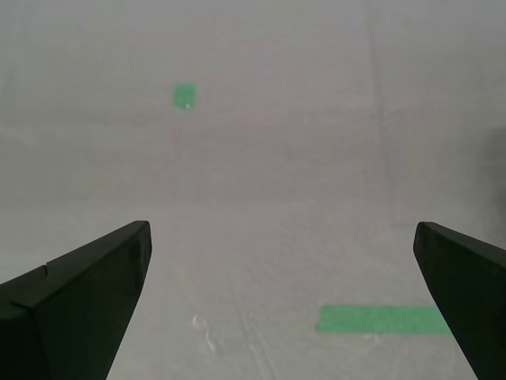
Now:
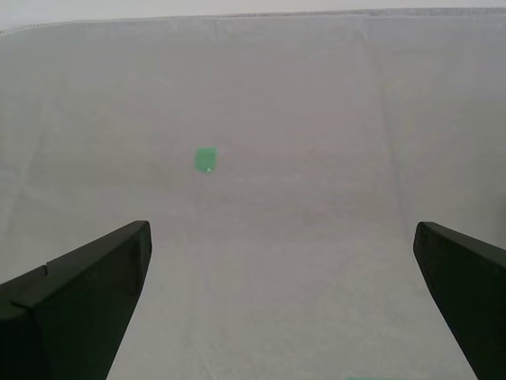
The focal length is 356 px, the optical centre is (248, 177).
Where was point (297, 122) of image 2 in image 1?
[279, 56]
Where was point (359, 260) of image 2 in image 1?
[338, 196]
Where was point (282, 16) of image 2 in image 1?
out of view
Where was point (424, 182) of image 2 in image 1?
[408, 118]
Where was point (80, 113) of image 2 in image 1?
[49, 47]
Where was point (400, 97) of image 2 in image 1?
[388, 29]
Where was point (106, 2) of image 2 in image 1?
out of view
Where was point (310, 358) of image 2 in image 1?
[288, 288]
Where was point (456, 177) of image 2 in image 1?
[441, 113]
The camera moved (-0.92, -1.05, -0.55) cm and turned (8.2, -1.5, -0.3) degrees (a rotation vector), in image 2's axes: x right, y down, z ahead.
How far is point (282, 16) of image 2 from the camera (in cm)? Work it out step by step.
Same point in image 1: out of view, so can't triangulate
Estimated depth: about 42.2 cm
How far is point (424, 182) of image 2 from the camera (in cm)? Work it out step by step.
Same point in image 1: (408, 118)
Lens distortion: small
Corrected for the turn = (408, 118) rotated by (-8.2, 1.5, 0.3) degrees = (417, 170)
Shift in y = 170 - 182 = -12 px
Pixels from centre = 170 - 177 = -7 px
Depth = (focal length * move down - pixels from centre * move ahead) / shift = (356 * (-1.05) - (-7) * (-0.55)) / (-12) = (-373.8 - 3.85) / (-12) = -377.65 / (-12) = 31.5 cm
